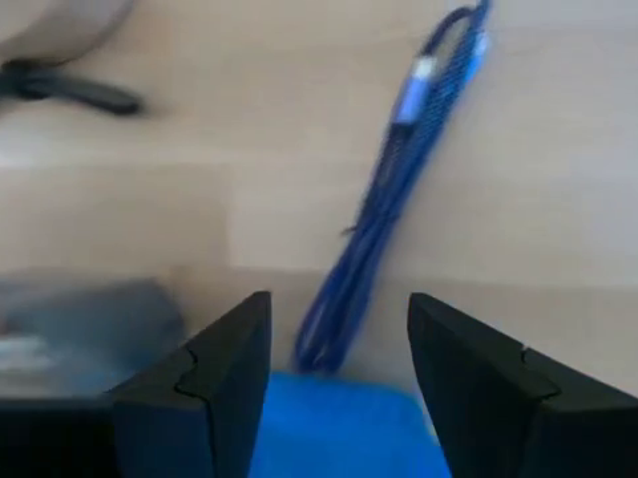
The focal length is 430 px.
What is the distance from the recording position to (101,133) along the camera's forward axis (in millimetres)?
207

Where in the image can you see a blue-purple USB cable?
(392, 186)

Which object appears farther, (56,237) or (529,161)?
(56,237)

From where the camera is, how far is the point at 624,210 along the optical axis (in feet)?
0.50

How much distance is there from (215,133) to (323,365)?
0.11 meters

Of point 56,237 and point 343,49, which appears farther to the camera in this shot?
point 56,237

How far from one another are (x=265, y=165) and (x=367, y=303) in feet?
0.24

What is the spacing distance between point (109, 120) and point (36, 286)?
0.10 metres

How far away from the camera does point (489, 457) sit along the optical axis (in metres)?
0.07

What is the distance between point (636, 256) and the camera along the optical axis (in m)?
0.15

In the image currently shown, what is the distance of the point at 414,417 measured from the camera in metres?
0.14

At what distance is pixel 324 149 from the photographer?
0.586ft

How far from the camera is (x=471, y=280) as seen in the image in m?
0.17

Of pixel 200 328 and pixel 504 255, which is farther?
pixel 200 328

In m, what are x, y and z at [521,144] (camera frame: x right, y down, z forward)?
(0.074, -0.035, 0.159)

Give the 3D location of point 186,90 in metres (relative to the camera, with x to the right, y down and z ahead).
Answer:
(-0.060, -0.067, 0.192)

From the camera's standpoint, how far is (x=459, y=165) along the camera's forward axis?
0.543ft
